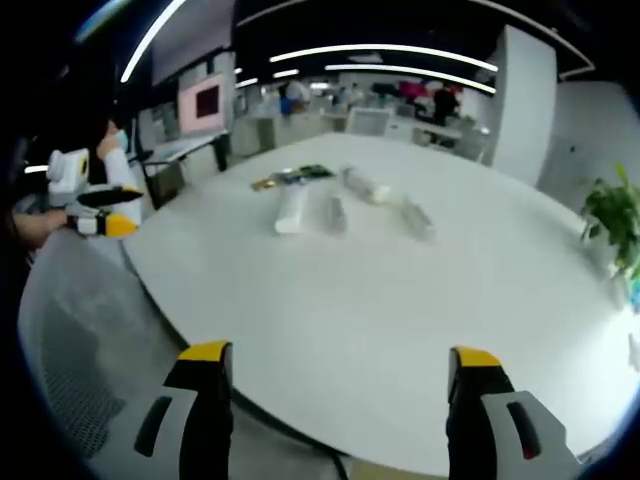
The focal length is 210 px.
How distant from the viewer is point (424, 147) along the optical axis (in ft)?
3.047

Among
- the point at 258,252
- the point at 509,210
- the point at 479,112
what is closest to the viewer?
the point at 258,252

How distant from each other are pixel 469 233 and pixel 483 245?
3.9 cm

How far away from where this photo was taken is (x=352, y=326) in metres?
0.217

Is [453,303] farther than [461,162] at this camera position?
No

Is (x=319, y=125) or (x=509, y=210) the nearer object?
(x=509, y=210)

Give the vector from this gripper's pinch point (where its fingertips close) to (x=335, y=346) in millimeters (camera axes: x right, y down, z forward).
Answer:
(-8, 42, 71)

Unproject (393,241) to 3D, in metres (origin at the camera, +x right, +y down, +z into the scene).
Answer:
(0.097, -0.014, 0.328)

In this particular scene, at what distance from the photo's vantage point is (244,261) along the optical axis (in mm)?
293

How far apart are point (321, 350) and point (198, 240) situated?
0.972 ft

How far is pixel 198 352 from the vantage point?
0.263 feet

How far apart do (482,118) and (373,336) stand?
592.0cm

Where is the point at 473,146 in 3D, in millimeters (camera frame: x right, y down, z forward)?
(1388, -1019, 1561)

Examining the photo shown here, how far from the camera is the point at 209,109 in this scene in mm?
550

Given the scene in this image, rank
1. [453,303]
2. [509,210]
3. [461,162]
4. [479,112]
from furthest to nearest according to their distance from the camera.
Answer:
[479,112] > [461,162] > [509,210] > [453,303]

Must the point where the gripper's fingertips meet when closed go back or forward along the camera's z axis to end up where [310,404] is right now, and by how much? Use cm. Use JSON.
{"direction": "forward", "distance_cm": 2.4}

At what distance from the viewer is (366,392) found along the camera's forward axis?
160 mm

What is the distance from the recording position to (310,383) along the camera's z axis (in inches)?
6.62

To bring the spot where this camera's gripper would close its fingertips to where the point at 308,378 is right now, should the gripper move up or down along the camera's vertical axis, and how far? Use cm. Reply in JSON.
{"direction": "down", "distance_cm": 6.5}

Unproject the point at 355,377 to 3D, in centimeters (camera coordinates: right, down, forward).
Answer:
(2.2, 12.0, 17.3)

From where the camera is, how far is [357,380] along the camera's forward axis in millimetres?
170

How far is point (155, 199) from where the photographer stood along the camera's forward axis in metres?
1.176

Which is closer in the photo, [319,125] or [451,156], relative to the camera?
[451,156]

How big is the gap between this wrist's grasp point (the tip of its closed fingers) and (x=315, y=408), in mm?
91

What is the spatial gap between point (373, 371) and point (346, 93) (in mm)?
5493

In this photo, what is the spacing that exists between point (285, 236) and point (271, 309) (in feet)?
0.458

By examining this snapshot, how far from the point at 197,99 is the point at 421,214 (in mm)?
877
